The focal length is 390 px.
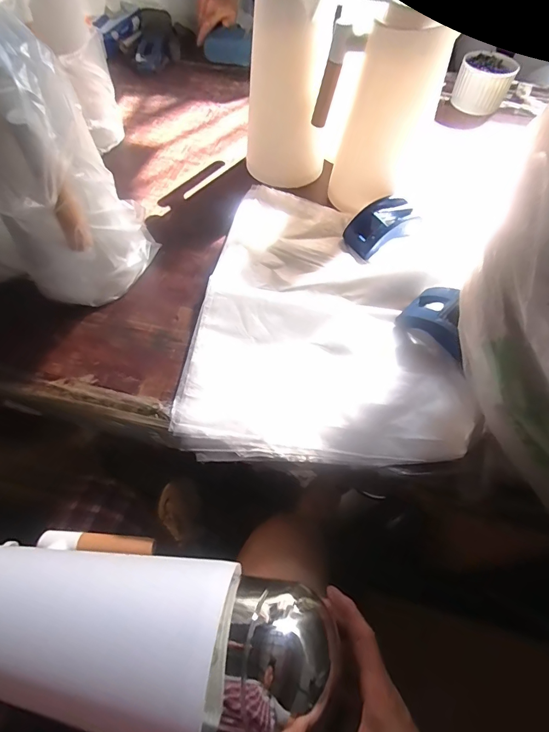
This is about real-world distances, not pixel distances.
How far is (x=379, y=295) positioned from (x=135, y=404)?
0.330m

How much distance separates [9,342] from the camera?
2.191ft

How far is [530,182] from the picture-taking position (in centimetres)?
28.3

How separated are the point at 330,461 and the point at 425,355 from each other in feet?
0.579

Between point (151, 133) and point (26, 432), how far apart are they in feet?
2.944

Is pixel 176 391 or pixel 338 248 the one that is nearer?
pixel 176 391

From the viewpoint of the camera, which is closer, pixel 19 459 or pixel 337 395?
pixel 337 395

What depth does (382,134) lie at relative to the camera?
524 mm

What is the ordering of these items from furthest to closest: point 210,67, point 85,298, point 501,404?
point 210,67, point 85,298, point 501,404

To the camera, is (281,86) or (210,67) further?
(210,67)

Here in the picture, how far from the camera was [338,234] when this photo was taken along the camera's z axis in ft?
1.913

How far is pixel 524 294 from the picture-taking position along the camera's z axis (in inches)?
11.09

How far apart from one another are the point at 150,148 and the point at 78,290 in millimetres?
389

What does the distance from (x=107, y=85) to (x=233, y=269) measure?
0.436 m

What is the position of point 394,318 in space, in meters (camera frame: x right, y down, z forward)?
(0.153, -0.061, 0.494)

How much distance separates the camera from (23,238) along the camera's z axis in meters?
0.411

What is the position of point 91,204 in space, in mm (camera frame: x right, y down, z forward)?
(-197, -174, 416)

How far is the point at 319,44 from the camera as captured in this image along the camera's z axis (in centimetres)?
50.7

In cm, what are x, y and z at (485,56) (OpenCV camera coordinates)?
(42.8, -62.9, 78.8)

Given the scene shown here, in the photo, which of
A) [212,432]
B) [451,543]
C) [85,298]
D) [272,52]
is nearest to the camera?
[212,432]

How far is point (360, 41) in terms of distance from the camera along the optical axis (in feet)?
1.566

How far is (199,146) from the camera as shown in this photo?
2.333 feet
